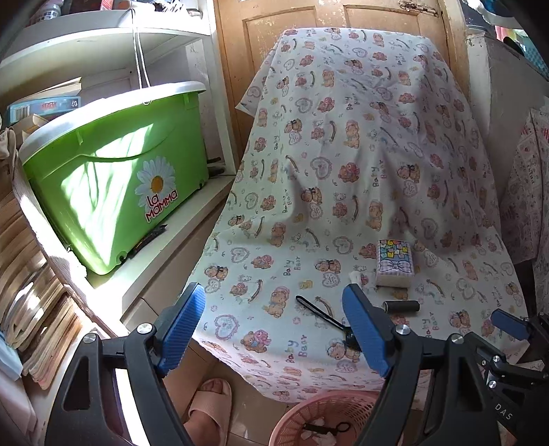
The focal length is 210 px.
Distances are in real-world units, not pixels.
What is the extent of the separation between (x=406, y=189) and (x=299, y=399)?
47.9cm

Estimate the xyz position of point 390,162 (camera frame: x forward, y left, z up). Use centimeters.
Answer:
(27.3, -17.1, 9.0)

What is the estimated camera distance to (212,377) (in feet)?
1.621

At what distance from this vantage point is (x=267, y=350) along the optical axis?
0.671 ft

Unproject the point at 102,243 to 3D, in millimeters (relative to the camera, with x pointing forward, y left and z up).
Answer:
(268, 285, -32)

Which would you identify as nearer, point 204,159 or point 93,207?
point 93,207

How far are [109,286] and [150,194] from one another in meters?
0.189

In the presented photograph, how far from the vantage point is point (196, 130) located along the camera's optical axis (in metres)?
0.458

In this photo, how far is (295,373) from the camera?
0.225 meters

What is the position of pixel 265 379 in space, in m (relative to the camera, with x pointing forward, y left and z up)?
(0.304, 0.016, -0.279)

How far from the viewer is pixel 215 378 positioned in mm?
478

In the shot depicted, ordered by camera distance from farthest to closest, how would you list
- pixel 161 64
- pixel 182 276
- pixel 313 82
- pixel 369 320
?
pixel 161 64
pixel 182 276
pixel 313 82
pixel 369 320

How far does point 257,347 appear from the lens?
209 mm

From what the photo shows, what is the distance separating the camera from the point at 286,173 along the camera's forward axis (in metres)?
0.340

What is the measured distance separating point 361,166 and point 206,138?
469 millimetres

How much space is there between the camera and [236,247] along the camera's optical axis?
35.6 centimetres

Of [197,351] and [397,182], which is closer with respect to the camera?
[397,182]

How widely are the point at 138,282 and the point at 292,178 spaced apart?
31.0 cm

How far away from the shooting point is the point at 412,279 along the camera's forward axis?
0.745ft

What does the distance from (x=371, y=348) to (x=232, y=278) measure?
255 mm

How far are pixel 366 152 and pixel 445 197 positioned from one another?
151 millimetres

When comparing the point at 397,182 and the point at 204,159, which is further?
the point at 204,159

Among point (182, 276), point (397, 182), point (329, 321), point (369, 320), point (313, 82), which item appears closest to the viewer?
point (369, 320)
